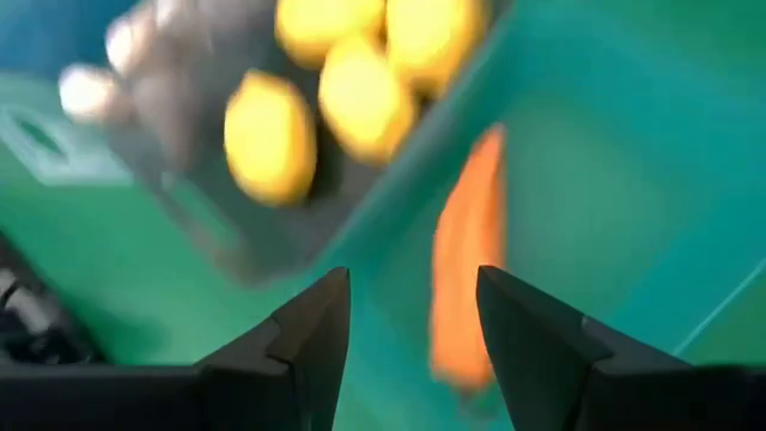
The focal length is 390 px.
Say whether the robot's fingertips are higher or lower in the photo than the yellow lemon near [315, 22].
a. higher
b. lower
b
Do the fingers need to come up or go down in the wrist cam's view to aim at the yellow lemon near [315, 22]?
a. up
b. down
a
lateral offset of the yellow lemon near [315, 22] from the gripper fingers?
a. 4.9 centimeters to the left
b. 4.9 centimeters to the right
a
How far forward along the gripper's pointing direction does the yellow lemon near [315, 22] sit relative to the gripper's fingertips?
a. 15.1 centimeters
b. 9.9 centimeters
a
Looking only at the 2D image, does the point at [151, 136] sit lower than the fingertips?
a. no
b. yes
a
